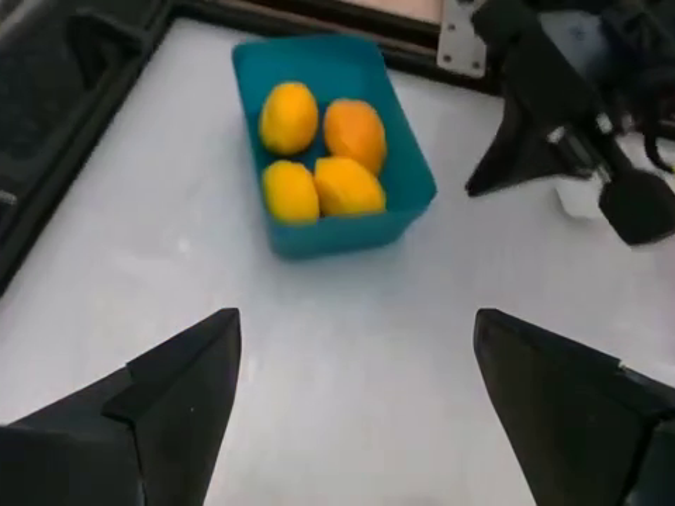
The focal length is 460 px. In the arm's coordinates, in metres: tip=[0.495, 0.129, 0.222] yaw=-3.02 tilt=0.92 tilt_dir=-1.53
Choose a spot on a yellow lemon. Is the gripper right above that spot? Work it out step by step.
Yellow lemon: pixel (349, 189)
Spot straight below the gripper: (300, 469)
Offset right in the picture: about 0.023 m
Offset up in the picture: about 0.167 m
Picture right, in the arm's axes = (cos(yaw), sin(yaw)) = (cos(-3.02), sin(-3.02)) = (-0.993, -0.121)
Picture up, in the arm's axes = (-sin(yaw), cos(yaw)) = (0.121, -0.993)
Move = offset right * picture right + offset up * picture up = 0.023 * (-0.993, -0.121) + 0.167 * (0.121, -0.993) = (-0.003, -0.169) m
New position = tip + move = (0.495, 0.129) + (-0.003, -0.169) = (0.492, -0.040) m
Length of the move = sqrt((-0.003)^2 + (-0.169)^2) = 0.169 m
Lined up (within 0.02 m)? 0.169 >= 0.02, so no
